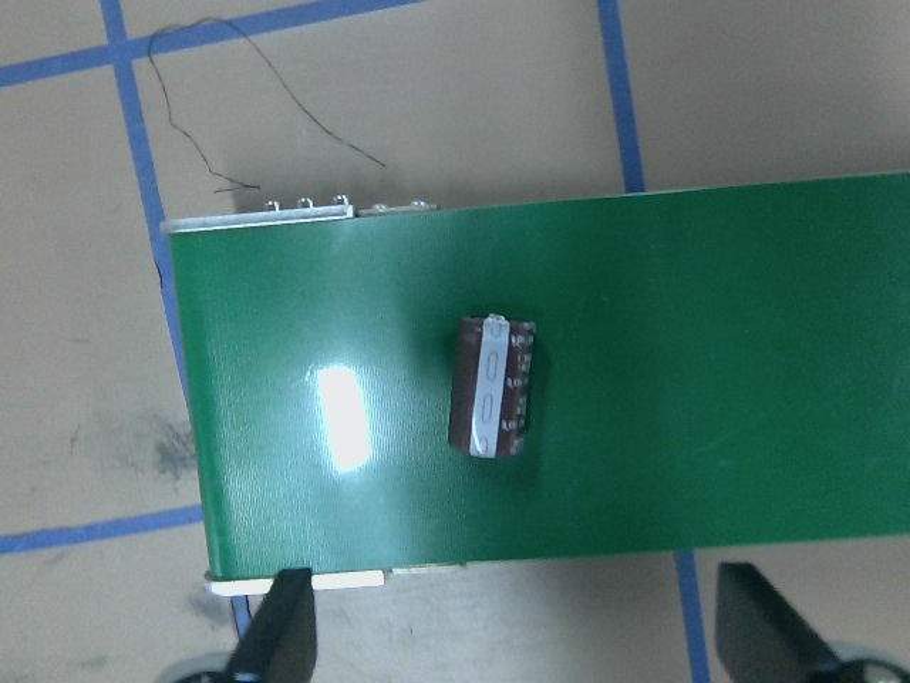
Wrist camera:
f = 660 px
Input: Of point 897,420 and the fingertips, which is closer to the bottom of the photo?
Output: The fingertips
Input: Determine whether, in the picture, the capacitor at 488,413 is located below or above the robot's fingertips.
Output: Above
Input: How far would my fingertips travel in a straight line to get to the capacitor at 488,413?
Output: Approx. 10.0 centimeters
